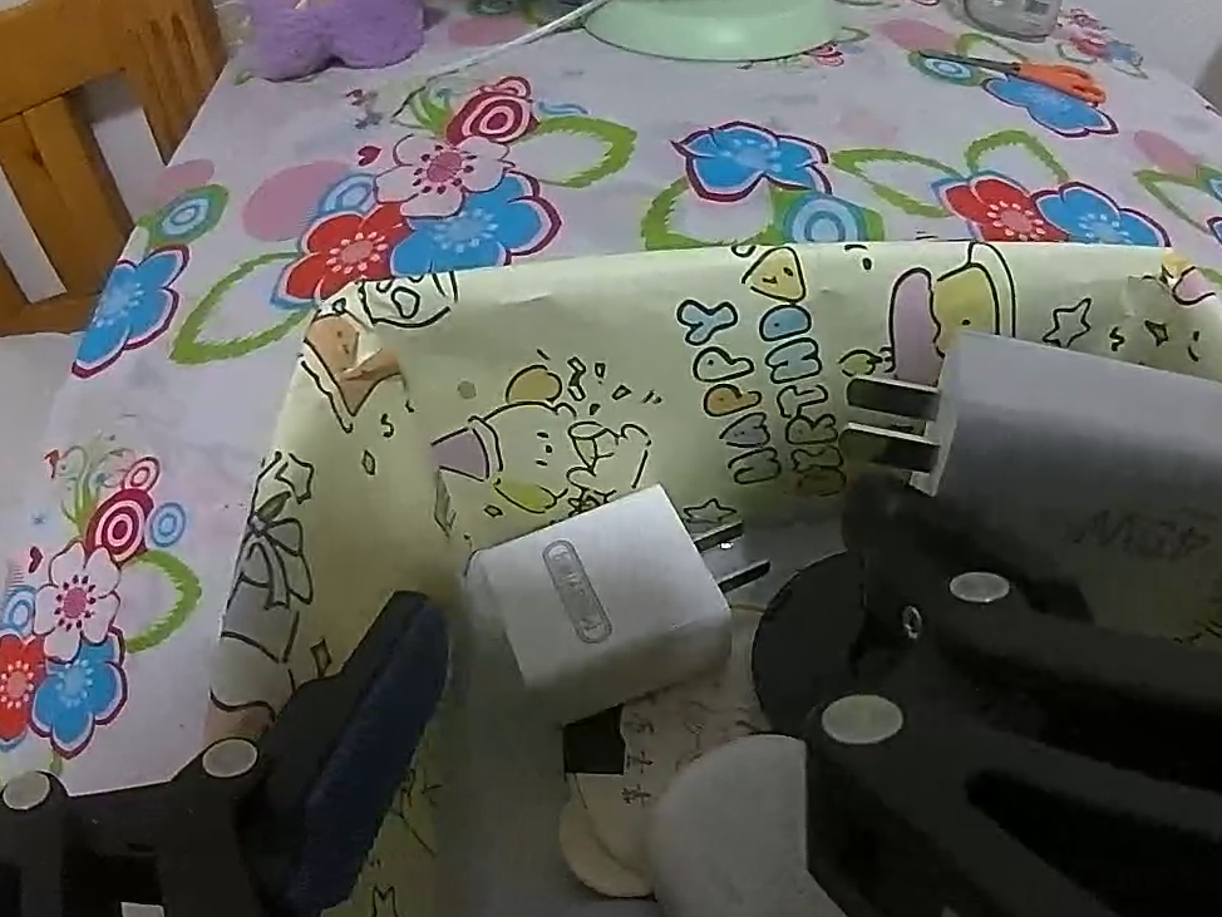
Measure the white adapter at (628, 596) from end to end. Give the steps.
True size ≈ 4.5 cm
Opposite edges: (510, 643), (707, 566)
Apparent size = √((707 − 510)² + (643 − 566)²) = 212 px
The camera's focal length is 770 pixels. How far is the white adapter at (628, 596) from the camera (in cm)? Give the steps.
Distance from the camera = focal length × true size ÷ apparent size = 770 × 4.5 ÷ 212 = 16.3 cm
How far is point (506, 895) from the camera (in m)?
0.142
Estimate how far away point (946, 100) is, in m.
0.404
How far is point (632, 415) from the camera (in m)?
0.164
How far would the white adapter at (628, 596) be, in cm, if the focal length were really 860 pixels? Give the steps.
Distance from the camera = focal length × true size ÷ apparent size = 860 × 4.5 ÷ 212 = 18.3 cm
